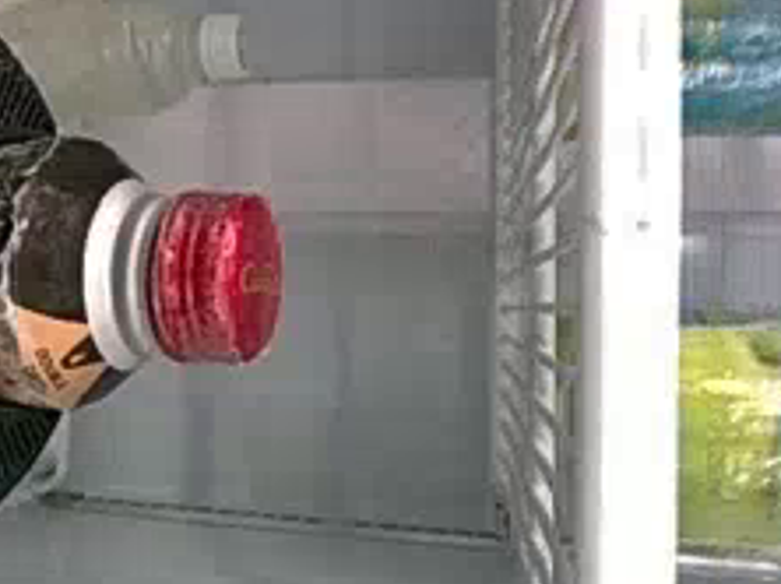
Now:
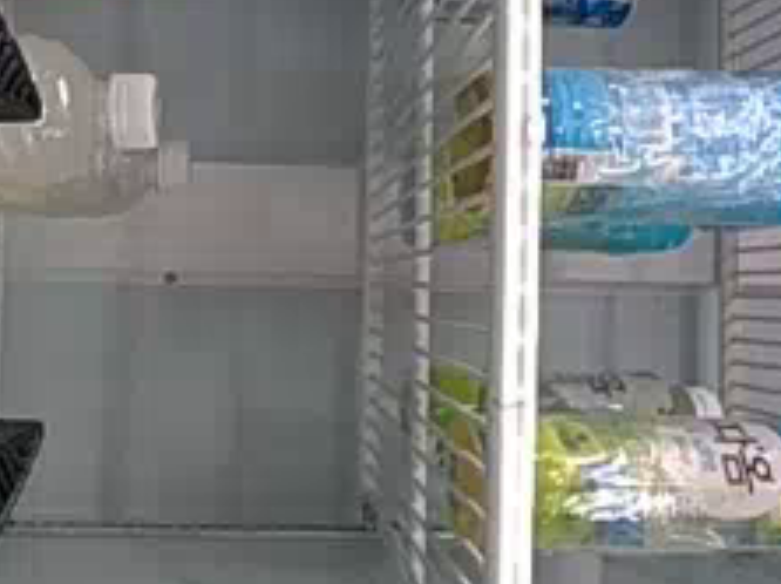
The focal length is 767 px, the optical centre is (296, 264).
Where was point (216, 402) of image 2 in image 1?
[315, 370]
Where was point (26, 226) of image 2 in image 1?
hidden
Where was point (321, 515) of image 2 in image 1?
[445, 517]
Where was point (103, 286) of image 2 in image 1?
hidden
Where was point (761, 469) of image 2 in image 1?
out of view
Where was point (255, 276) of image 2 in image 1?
[360, 216]
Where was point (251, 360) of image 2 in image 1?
[357, 320]
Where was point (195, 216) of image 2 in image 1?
[289, 147]
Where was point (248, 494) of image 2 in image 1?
[352, 484]
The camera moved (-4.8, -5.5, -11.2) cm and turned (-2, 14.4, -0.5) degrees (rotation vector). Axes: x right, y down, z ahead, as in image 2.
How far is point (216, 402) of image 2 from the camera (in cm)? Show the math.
In image 1: (315, 370)
Lens distortion: small
With the camera's turn undone = (315, 370) rotated by (2, -14.4, 0.5) degrees = (119, 344)
Disparity in x = 119 - 216 = -97 px
Pixels from centre = 119 - 296 = -177 px
Depth = (focal length · move right - pixels from centre · move ahead) / disparity = (767 · (-4.8) - (-177) · (-11.2)) / (-97) = (-3681.6 - 1982.4) / (-97) = -5664 / (-97) = 58.4 cm
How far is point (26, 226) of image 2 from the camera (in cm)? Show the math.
In image 1: hidden, so can't triangulate
Depth ≈ 57.6 cm
